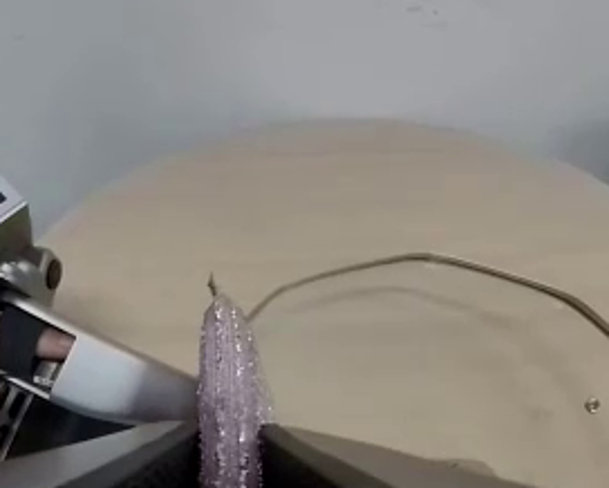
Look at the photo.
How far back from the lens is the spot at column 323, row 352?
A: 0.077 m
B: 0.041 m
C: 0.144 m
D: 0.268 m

D

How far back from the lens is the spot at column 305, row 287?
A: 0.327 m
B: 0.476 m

A

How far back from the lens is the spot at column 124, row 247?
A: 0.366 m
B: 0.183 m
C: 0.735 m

A

